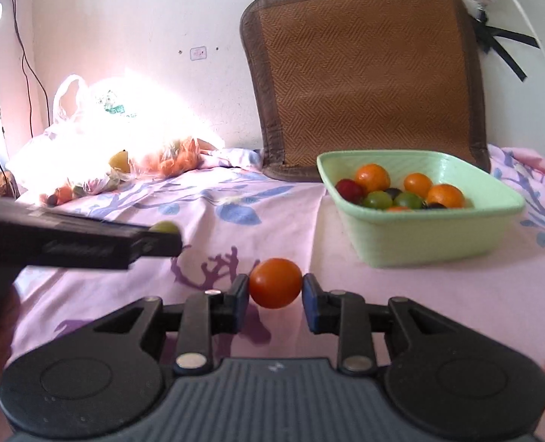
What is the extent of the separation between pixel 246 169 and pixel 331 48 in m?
0.239

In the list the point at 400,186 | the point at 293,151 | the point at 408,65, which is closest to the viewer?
the point at 400,186

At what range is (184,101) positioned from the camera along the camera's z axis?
48.0 cm

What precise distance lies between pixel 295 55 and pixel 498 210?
366 mm

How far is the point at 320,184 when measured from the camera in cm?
34.4

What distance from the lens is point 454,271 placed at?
17.8cm

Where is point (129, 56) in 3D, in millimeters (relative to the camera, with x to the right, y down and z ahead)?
(-296, -337, 451)

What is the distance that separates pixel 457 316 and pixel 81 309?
0.265 m

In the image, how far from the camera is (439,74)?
0.330 m

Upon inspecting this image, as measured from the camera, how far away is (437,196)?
23.4 centimetres

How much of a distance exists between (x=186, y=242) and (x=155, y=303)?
16.3 cm

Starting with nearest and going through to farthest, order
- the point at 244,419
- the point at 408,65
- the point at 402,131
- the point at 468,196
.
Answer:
the point at 244,419 < the point at 468,196 < the point at 408,65 < the point at 402,131

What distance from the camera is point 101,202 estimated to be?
14.71 inches

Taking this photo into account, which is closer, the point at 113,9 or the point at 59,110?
the point at 59,110

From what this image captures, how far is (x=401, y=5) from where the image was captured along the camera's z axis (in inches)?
11.61

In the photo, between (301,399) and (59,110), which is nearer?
(301,399)

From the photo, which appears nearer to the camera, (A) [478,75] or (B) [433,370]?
(B) [433,370]

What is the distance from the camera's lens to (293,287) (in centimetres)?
13.2

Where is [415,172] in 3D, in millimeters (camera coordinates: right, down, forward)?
(169, -57, 299)

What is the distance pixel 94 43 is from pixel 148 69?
0.187m

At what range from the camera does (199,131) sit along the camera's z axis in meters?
0.504

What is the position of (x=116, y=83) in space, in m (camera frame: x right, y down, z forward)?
(-0.292, -0.253, 0.419)

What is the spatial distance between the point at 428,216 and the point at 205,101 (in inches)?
17.41
